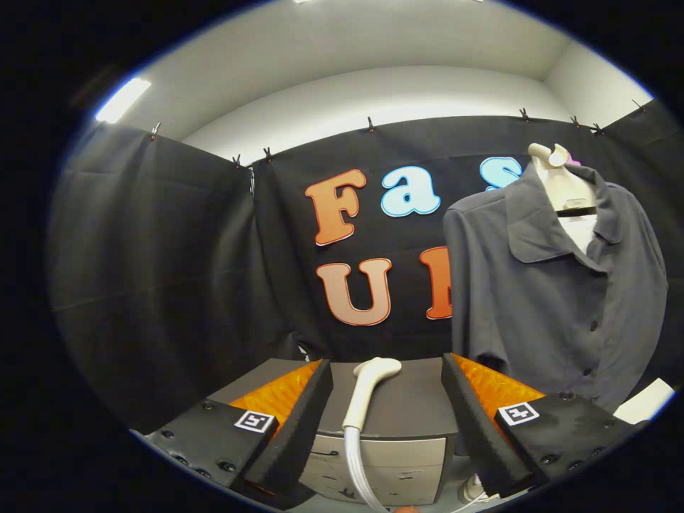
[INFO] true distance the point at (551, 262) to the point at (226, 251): 104.3 cm
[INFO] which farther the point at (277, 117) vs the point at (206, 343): the point at (277, 117)
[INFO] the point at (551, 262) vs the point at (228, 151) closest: the point at (551, 262)
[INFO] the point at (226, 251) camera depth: 90.5 cm
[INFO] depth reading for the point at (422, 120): 84.2 cm
